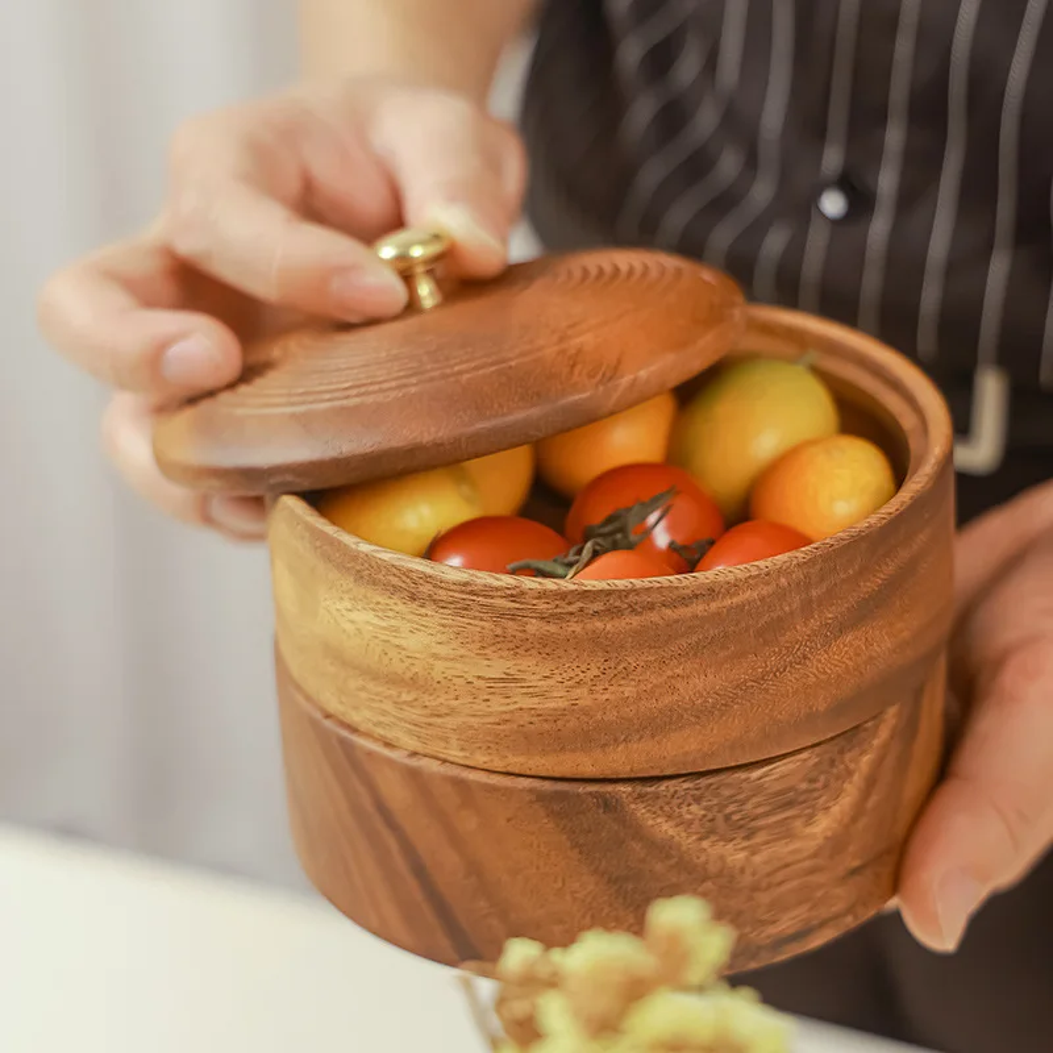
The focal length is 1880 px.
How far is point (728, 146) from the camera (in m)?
0.482
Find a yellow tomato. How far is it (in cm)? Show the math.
Position in the image: (406, 508)
Edge pixels: (321, 513), (481, 498)
Size in pixels = sqrt((481 - 321)**2 + (513 - 498)**2) = 161 px
True size ~ 3.2 cm
Depth = focal length * true size / size in pixels = 1880 * 3.2 / 161 = 37.4 cm
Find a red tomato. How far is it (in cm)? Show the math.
Position in the image: (642, 487)
Edge pixels: (578, 496), (723, 520)
Size in pixels = sqrt((723 - 578)**2 + (520 - 496)**2) = 147 px
True size ~ 3.0 cm
Depth = focal length * true size / size in pixels = 1880 * 3.0 / 147 = 38.4 cm
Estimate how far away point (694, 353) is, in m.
0.354
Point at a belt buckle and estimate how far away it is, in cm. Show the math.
Position in the image: (986, 424)
Edge pixels: (975, 474), (997, 366)
Size in pixels = sqrt((997 - 975)**2 + (474 - 366)**2) = 110 px
True size ~ 2.7 cm
Depth = focal length * true size / size in pixels = 1880 * 2.7 / 110 = 46.1 cm
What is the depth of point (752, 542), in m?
0.353
